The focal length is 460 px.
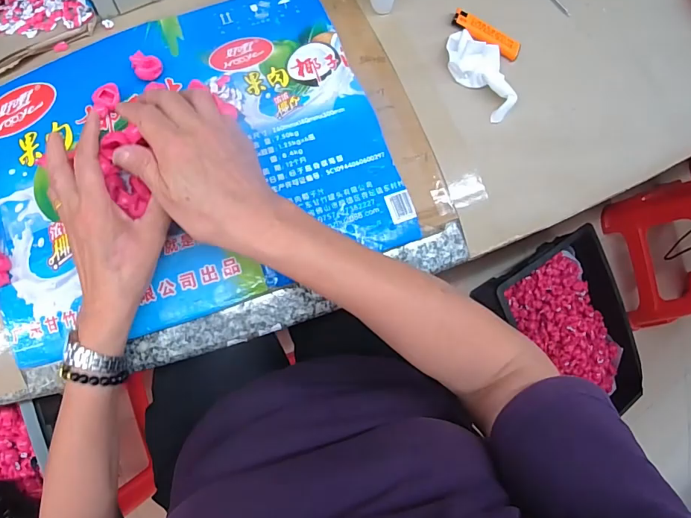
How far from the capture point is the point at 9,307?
0.337 metres

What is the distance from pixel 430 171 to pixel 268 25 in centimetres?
21.6

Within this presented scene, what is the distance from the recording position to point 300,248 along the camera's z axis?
30.9 centimetres

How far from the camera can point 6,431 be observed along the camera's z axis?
0.468 meters

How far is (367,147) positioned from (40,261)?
0.322 meters

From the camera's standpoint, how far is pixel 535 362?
333 millimetres

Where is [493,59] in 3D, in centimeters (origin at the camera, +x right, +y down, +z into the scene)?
(16.5, -20.2, 43.4)

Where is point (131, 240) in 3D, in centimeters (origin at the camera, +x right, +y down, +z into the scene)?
(-15.5, -1.3, 30.9)

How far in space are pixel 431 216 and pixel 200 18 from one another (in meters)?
0.301

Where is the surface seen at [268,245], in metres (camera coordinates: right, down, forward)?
(-0.052, -0.009, 0.306)

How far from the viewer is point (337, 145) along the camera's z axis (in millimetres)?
410

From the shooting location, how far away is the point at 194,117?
0.314m

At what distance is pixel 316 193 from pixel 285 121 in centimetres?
7.4

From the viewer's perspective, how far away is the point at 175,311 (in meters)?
0.369

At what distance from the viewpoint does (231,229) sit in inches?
11.97

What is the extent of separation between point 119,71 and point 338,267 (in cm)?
29.3

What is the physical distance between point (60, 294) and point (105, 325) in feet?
0.305

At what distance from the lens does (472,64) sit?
1.394 feet
